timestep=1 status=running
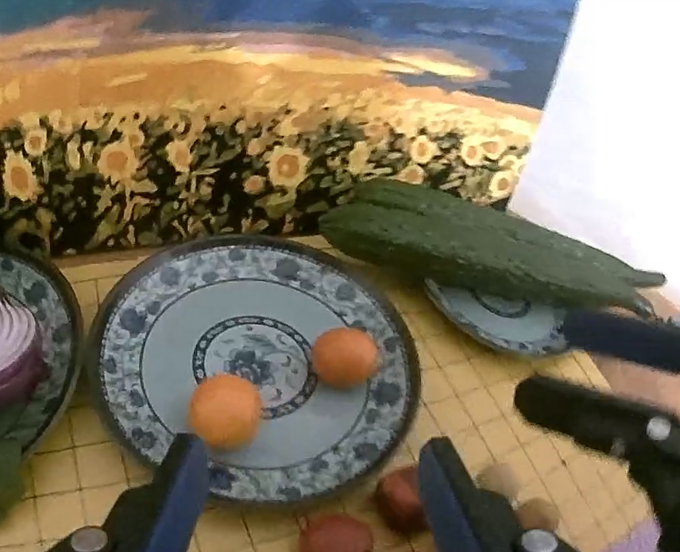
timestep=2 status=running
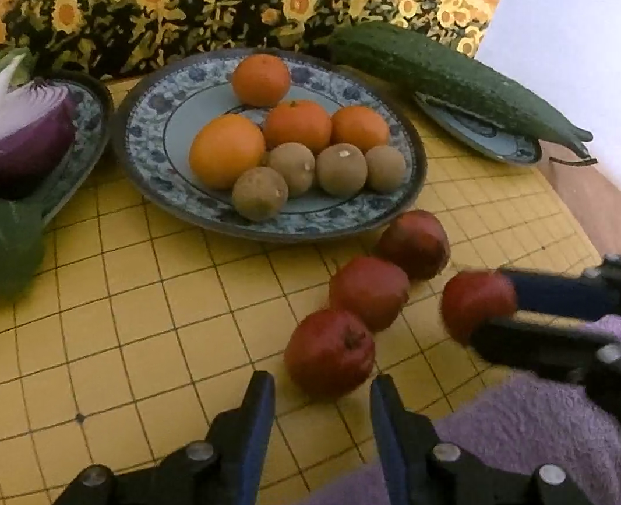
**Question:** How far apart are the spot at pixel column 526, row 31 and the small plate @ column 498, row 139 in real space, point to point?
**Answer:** 18.2 centimetres

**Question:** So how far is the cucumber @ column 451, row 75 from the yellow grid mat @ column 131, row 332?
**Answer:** 26.2 centimetres

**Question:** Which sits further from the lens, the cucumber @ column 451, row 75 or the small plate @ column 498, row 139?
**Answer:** the small plate

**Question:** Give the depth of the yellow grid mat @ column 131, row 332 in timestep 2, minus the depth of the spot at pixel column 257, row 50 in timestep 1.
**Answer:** -13.6 centimetres

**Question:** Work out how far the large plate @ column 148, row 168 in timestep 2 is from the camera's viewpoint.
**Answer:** 15.5 centimetres

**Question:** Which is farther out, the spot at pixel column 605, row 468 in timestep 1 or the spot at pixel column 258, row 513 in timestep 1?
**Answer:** the spot at pixel column 605, row 468 in timestep 1

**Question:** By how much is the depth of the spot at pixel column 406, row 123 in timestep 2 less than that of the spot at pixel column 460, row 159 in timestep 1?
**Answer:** 15.6 centimetres

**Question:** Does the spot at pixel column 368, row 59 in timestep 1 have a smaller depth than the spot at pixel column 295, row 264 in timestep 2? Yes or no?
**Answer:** no

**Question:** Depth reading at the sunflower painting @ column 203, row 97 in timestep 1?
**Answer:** 26.5 centimetres

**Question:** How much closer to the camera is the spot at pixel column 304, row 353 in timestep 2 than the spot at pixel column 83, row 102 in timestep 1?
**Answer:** 12.1 centimetres

